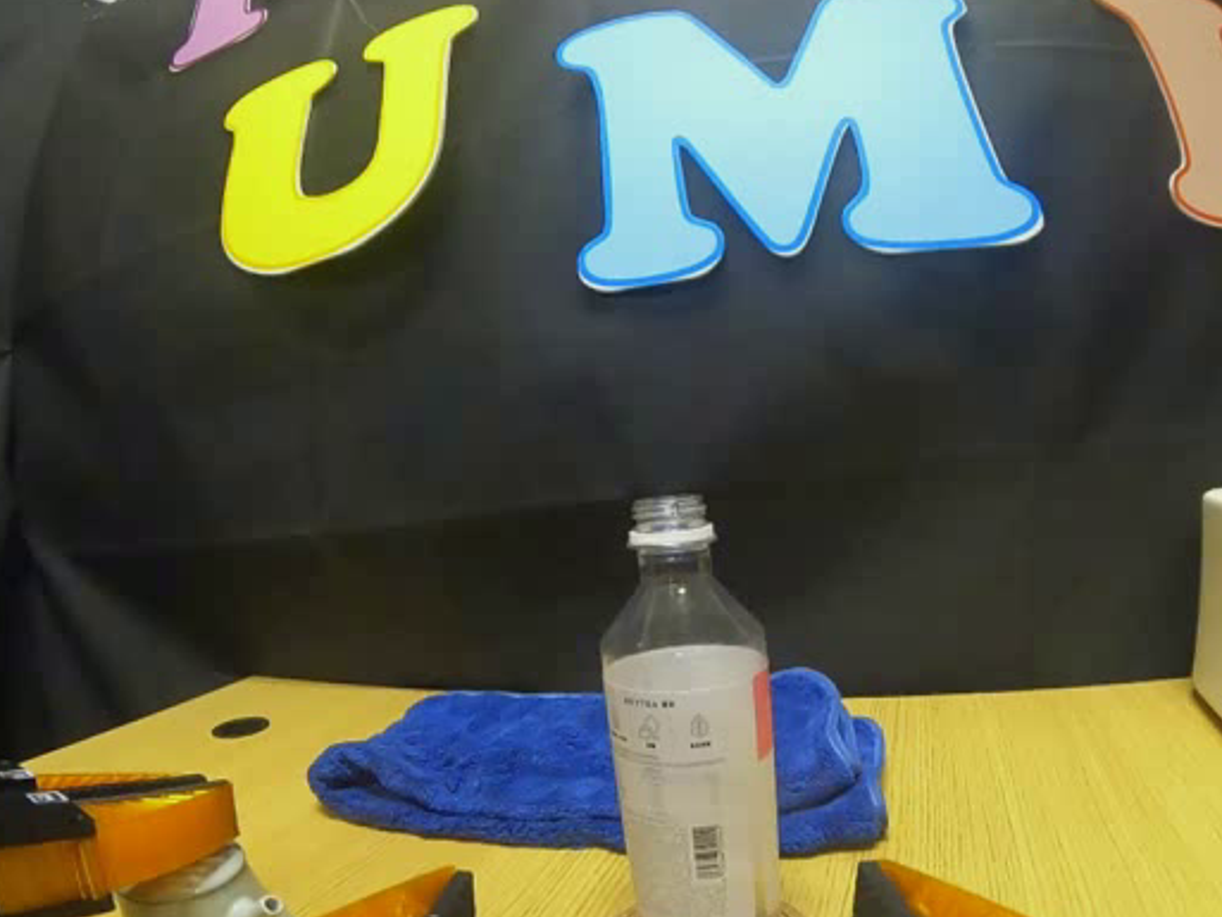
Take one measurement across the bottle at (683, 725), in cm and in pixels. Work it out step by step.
True span ≈ 5.5 cm
Edges: (611, 731), (770, 720)
Span in the image = √((770 - 611)² + (731 - 720)²) = 159 px
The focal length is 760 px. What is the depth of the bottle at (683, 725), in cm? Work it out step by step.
Depth = focal length × true span / span in the image = 760 × 5.5 / 159 = 26.3 cm
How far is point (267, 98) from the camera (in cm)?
64.5
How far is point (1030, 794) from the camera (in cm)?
37.7
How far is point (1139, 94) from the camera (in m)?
0.409
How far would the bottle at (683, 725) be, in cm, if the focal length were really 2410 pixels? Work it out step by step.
Depth = focal length × true span / span in the image = 2410 × 5.5 / 159 = 83.4 cm
